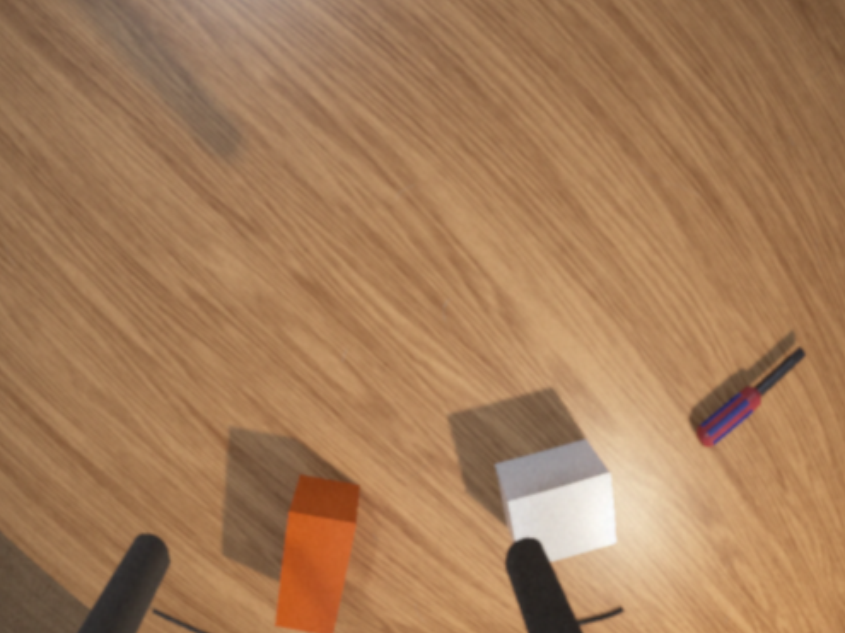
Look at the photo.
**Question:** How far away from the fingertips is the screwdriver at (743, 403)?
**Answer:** 24.6 cm

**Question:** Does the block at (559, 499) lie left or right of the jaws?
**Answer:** Right

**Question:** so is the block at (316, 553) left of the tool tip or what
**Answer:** Yes

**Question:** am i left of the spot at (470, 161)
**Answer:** Yes

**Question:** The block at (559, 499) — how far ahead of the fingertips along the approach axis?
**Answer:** 8.4 cm

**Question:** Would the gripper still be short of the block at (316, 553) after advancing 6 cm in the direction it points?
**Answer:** Yes

